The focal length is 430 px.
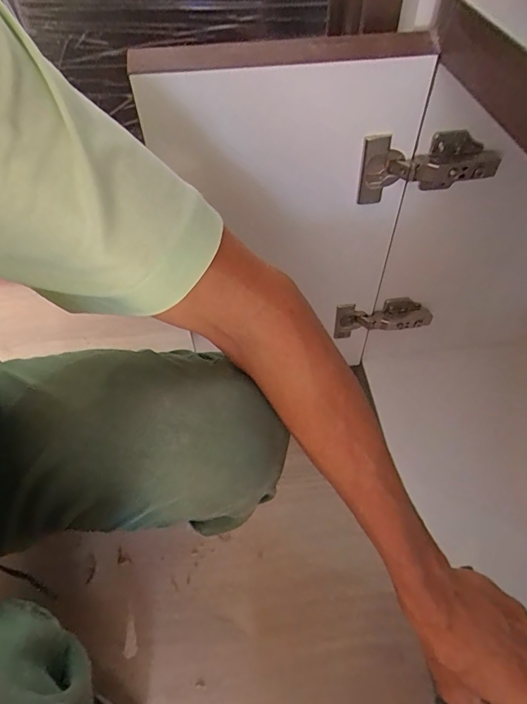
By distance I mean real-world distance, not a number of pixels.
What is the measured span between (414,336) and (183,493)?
46.1cm

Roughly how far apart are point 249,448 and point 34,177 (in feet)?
0.598

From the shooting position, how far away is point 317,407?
0.273 metres

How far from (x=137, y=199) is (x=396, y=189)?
28.6cm

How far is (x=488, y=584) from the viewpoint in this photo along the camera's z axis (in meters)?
0.346

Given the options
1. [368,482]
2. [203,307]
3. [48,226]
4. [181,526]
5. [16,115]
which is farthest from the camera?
[181,526]

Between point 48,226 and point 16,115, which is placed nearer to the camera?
point 16,115

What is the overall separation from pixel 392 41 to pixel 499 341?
1.441 ft

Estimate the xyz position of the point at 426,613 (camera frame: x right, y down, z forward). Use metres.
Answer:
(0.118, 0.189, 0.308)

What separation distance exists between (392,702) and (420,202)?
0.528 metres

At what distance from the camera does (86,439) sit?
0.274 metres

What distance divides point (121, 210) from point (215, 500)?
0.171m

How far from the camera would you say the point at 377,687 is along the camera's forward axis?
0.463m

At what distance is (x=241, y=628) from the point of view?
19.52 inches

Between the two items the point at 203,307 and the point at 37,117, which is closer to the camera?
the point at 37,117

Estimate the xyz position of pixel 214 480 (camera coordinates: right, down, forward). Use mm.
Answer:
(-29, 77, 254)

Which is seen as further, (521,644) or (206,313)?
(521,644)

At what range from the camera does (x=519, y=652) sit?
30.7 centimetres

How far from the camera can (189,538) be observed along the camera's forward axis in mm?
554

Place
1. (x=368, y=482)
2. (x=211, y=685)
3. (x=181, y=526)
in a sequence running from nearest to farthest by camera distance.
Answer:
(x=368, y=482), (x=211, y=685), (x=181, y=526)

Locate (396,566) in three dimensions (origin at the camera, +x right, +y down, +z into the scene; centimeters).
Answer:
(9.4, 15.2, 30.2)

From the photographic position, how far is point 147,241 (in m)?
0.215

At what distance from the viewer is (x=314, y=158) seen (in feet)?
1.429
